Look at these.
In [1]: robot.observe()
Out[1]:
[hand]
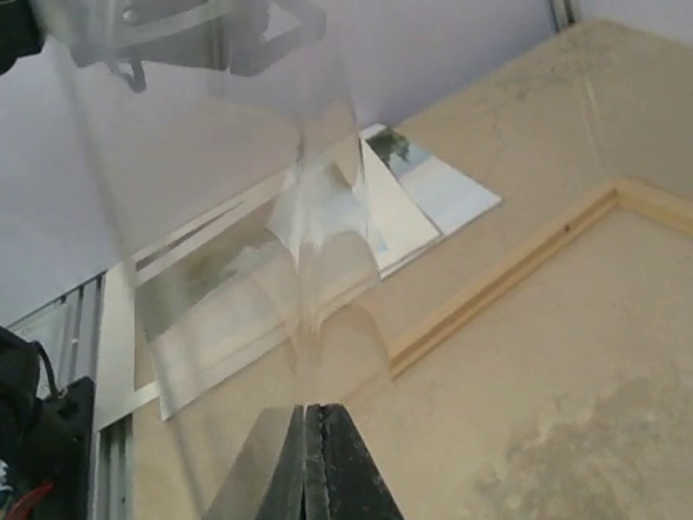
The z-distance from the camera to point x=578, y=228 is 562 millimetres.
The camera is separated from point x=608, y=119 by 652 millimetres.
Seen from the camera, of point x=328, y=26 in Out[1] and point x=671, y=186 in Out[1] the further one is point x=328, y=26 in Out[1].
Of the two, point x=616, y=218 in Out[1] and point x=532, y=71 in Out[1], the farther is point x=532, y=71 in Out[1].
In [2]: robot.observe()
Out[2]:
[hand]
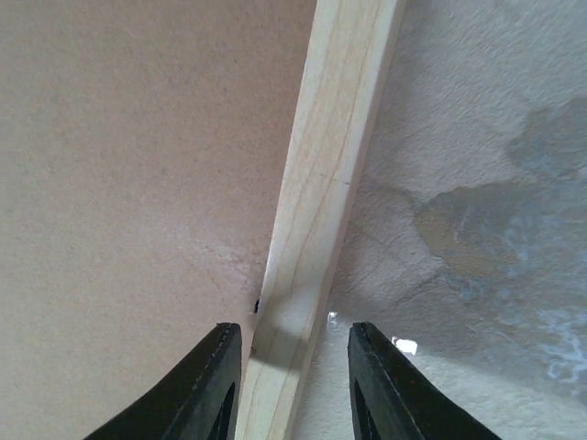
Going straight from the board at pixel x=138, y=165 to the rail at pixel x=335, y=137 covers 67 millimetres.
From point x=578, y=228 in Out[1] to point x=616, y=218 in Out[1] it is 32 millimetres.
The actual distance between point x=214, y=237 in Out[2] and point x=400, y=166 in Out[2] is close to 58 millimetres.
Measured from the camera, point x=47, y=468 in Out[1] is 582 millimetres away.
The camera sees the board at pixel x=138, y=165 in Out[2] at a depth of 111 millimetres.
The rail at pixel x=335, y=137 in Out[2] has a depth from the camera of 76 millimetres.
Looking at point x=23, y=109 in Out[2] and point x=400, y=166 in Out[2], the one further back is point x=23, y=109 in Out[2].
